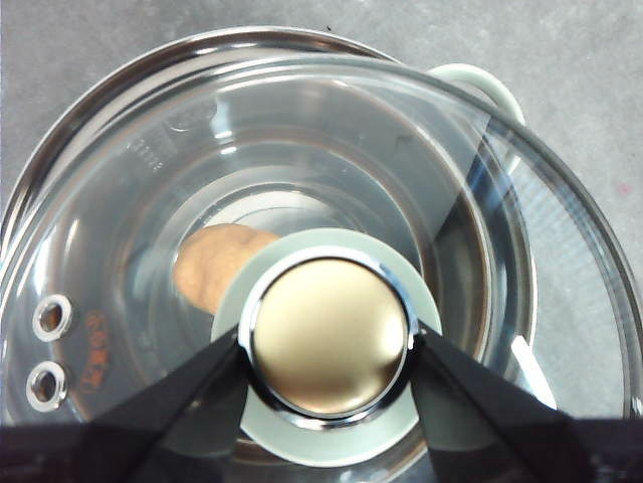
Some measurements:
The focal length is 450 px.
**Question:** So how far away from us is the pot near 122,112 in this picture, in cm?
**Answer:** About 20.2 centimeters

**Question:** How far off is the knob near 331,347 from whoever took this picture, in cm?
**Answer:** About 10.9 centimeters

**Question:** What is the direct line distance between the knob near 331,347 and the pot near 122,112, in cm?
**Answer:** About 15.5 centimeters

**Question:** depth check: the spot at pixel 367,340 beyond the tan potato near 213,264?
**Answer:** No

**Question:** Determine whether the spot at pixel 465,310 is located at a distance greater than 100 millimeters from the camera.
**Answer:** Yes

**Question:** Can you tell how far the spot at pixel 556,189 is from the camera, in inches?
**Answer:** About 7.3 inches

